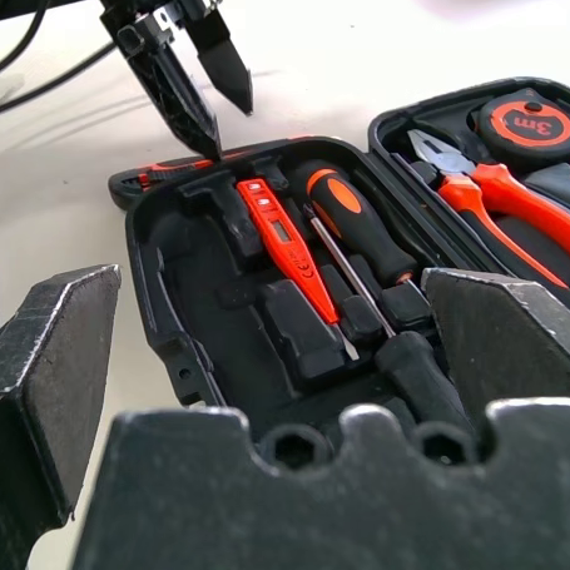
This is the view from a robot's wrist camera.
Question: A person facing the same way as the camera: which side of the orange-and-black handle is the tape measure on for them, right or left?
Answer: right

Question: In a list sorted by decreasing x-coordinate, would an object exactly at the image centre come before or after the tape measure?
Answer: after

